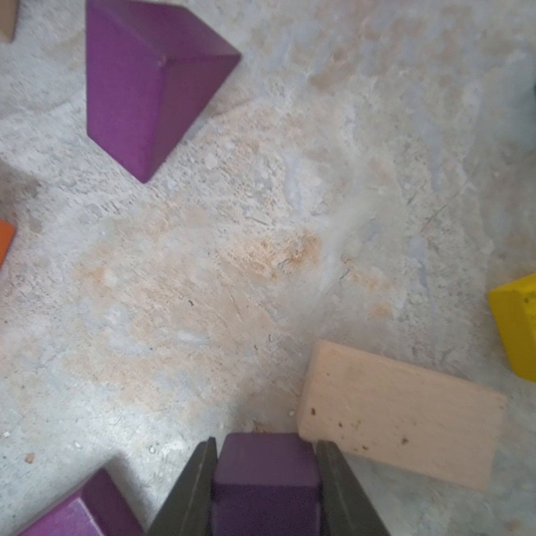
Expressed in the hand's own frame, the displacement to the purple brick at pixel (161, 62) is 1.2 inches left, 3.9 inches up and 1.4 inches forward.
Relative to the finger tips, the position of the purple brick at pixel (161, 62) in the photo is higher.
